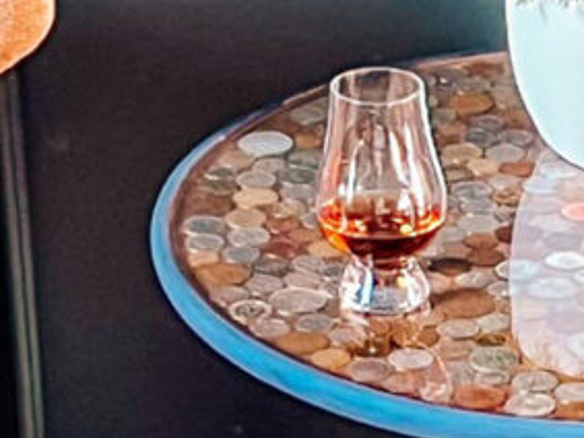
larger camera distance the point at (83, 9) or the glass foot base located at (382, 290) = the point at (83, 9)
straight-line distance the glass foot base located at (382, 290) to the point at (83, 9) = 0.39 m
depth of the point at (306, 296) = 1.72 m
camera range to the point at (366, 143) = 1.71 m
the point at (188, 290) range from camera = 1.72 m
